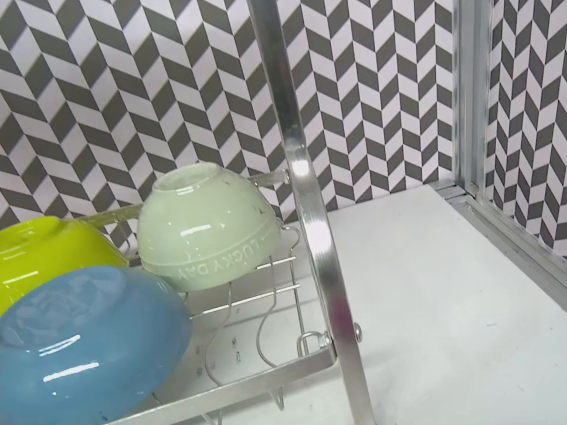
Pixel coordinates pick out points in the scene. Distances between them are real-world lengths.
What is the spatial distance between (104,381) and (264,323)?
0.145 metres

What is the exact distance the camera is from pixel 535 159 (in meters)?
0.397

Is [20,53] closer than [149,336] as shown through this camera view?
No

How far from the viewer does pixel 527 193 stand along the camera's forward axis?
1.372 ft

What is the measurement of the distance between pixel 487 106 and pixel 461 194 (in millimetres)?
100

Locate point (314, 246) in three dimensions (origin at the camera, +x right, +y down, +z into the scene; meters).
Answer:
(0.014, 0.014, 0.168)

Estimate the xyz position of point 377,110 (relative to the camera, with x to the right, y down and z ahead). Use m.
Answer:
(0.116, -0.111, 0.478)

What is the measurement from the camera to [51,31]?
0.414 meters

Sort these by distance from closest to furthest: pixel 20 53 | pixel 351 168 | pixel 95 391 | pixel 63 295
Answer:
pixel 95 391 → pixel 63 295 → pixel 20 53 → pixel 351 168

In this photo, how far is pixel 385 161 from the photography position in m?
0.500

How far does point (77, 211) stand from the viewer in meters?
0.472

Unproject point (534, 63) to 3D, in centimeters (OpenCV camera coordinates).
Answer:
(24.8, -13.6, 37.9)

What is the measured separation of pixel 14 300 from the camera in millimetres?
287

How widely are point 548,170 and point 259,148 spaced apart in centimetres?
31.1

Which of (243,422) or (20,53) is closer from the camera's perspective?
(243,422)

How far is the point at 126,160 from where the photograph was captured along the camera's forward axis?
0.460m

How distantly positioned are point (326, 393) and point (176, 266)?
13.0 cm

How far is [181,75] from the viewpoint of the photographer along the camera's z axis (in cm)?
43.8

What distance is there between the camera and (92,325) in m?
0.211

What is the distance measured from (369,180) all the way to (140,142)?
26.8 centimetres

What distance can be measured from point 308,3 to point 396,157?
190mm

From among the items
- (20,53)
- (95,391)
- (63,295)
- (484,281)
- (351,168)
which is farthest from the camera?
(351,168)

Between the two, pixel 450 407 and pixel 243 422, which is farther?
pixel 243 422
